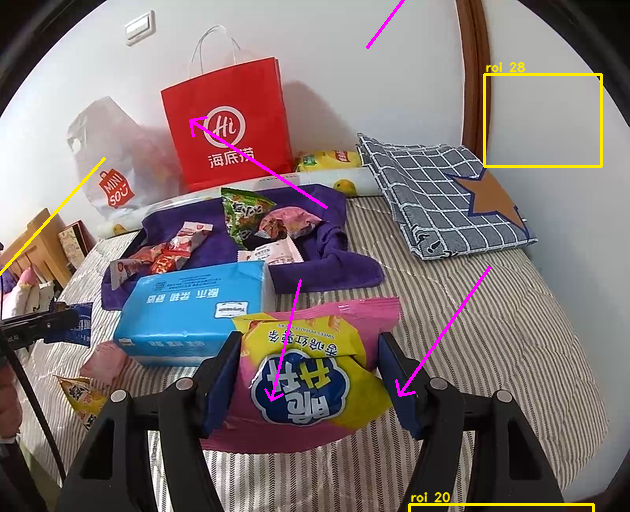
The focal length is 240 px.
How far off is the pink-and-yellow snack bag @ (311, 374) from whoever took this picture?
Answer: 3.6 inches.
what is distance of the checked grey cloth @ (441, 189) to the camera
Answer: 14.1 inches.
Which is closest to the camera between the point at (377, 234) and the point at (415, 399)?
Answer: The point at (415, 399).
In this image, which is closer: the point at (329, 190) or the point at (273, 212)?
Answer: The point at (273, 212).
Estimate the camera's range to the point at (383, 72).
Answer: 15.2 inches.
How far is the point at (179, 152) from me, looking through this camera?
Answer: 15.5 inches.
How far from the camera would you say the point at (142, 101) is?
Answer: 14.9 inches.
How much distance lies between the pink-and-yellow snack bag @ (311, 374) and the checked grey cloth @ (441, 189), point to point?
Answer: 15.6 inches.
